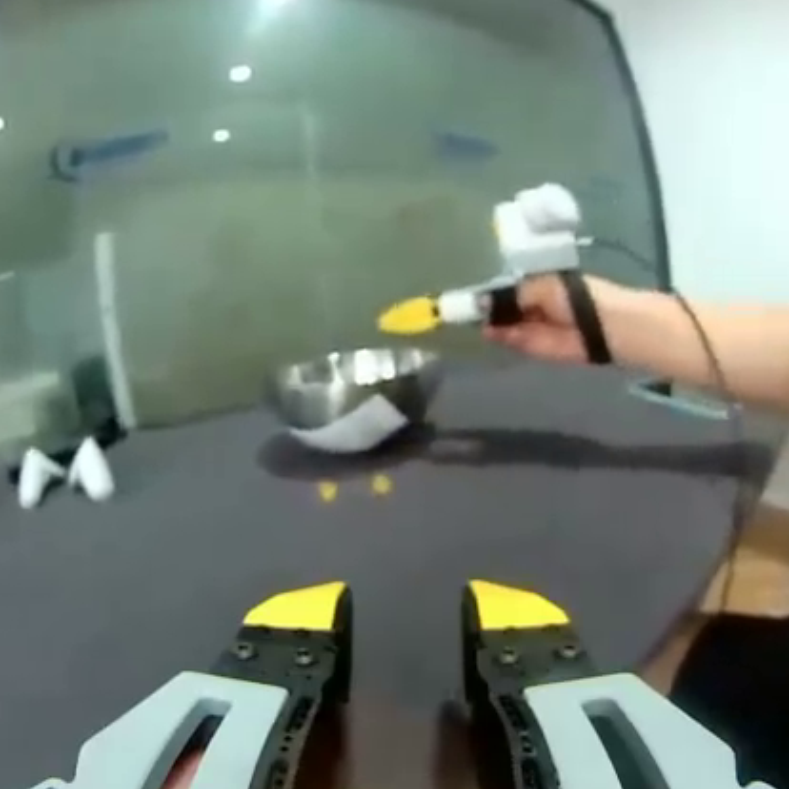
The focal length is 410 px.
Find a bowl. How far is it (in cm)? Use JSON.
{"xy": [343, 401], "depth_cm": 35.1}
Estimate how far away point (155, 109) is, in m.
0.501
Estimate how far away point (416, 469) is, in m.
0.369
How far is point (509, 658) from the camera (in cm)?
7.3
